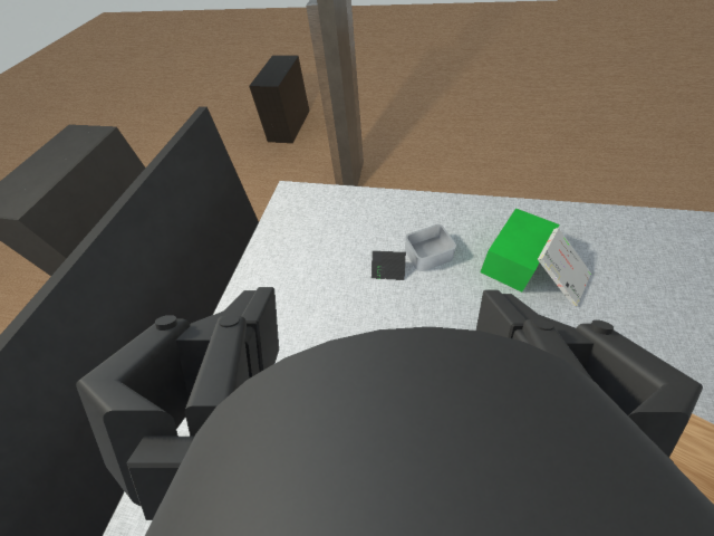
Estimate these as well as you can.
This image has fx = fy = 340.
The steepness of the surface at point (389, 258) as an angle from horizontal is 46 deg.
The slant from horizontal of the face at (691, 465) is 0 deg.
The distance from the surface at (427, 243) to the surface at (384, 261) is 4.4 inches.
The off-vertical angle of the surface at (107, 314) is 0 deg.
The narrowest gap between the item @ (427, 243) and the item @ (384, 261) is 0.6 inches.
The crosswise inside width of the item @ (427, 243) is 2.5 inches.
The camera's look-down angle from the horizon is 54 deg.
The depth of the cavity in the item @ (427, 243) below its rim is 1.4 inches.
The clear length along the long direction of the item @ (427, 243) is 3.0 inches.
